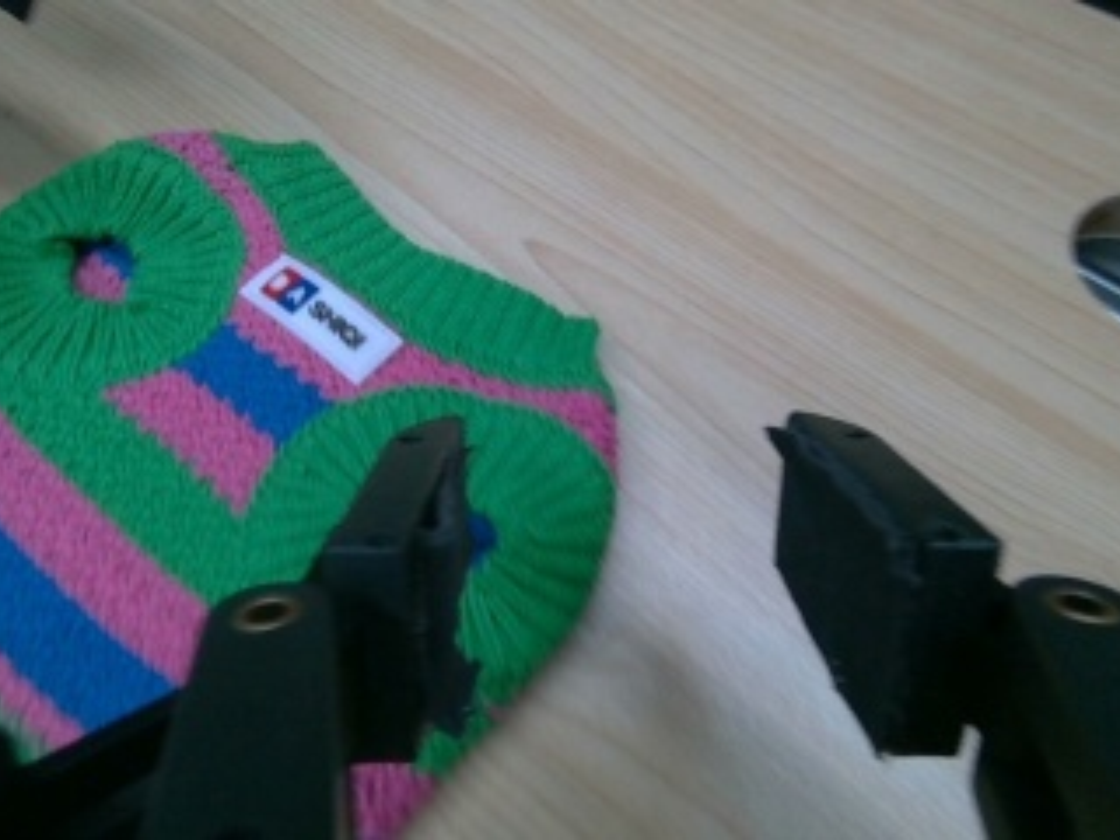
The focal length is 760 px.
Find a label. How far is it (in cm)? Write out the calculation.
Location: (306, 302)
Endpoints: (301, 342), (340, 292)
Apparent size = sqrt((340 - 301)**2 + (342 - 292)**2) = 63 px
Actual size ~ 1.4 cm
Distance = focal length * actual size / apparent size = 760 * 1.4 / 63 = 16.9 cm
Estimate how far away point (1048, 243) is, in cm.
18.8
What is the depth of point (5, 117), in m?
0.21
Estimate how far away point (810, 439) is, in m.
0.09
